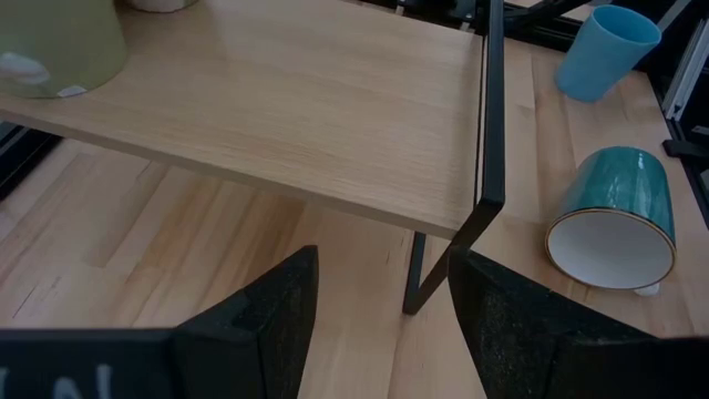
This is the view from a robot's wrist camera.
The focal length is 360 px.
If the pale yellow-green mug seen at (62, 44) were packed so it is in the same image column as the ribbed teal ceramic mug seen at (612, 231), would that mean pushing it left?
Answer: No
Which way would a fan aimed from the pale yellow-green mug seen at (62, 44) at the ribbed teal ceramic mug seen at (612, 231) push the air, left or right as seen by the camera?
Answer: Right
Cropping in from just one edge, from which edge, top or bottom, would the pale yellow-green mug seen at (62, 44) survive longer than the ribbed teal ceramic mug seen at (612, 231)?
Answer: Bottom
